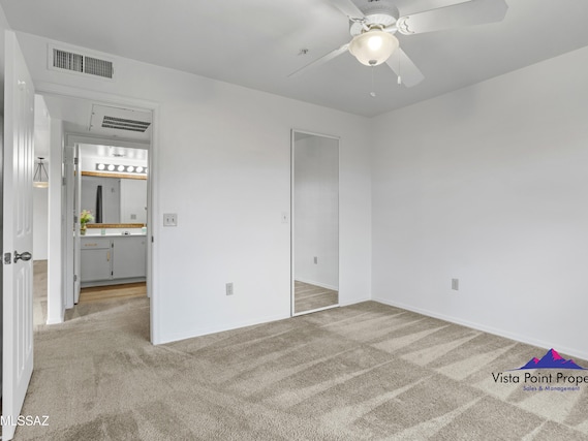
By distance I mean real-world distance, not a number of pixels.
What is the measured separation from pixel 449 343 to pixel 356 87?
8.39 ft

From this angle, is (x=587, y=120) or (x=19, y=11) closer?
(x=19, y=11)

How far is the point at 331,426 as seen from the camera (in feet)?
5.81

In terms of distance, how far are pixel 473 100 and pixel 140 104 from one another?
313 centimetres

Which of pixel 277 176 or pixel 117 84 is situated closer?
pixel 117 84

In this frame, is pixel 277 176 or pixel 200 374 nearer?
pixel 200 374

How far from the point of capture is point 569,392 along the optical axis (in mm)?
2147

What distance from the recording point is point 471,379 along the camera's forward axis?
2.30 metres

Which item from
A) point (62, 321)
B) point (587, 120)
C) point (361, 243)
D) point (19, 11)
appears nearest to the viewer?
point (19, 11)

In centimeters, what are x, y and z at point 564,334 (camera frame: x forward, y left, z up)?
(275, -219, -92)

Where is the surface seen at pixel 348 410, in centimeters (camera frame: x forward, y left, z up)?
(191, -31, -108)

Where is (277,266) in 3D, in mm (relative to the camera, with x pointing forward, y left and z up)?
(3631, 181, -503)

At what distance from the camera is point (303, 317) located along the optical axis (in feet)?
12.1

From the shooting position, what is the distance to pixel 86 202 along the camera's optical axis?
19.0ft

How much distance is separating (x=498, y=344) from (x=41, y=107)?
5.24m

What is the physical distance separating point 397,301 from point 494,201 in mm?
1618

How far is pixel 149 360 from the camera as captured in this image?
256 cm

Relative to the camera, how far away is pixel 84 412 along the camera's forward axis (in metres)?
1.88

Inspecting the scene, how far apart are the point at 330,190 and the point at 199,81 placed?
6.17 feet

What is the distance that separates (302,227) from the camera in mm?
3832

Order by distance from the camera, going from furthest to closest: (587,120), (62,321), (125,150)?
(125,150)
(62,321)
(587,120)

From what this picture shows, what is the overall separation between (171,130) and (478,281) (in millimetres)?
3244

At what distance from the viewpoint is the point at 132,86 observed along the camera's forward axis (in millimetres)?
2801
